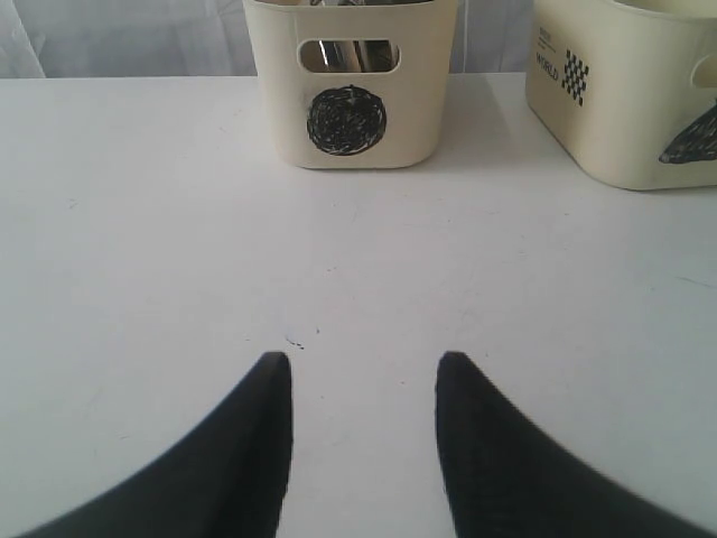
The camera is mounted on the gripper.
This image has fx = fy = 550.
How far from the camera would you say the point at x=68, y=214 is?
A. 245 millimeters
B. 132 millimeters
C. 453 millimeters
D. 839 millimeters
=> C.
What's the depth to the point at x=287, y=349?
A. 200 millimeters
B. 329 millimeters
=> B.
What's the distance from my viewpoint to the point at x=72, y=443?
A. 281 millimeters
B. 1082 millimeters
C. 690 millimeters
D. 440 millimeters
=> A.
What's the z-distance of the point at x=532, y=56 from the camera?
A. 839 millimeters
B. 572 millimeters
=> B.
I'd like the distance from the camera to the point at x=30, y=215.
A. 242 millimeters
B. 454 millimeters
C. 129 millimeters
D. 851 millimeters
=> B.
What is the distance between the camera and the point at x=578, y=218?
A. 436 millimeters
B. 651 millimeters
=> A.
Length of the straight line joining the point at x=578, y=218 and the point at x=287, y=349?
A. 255 millimeters
B. 548 millimeters
=> A.
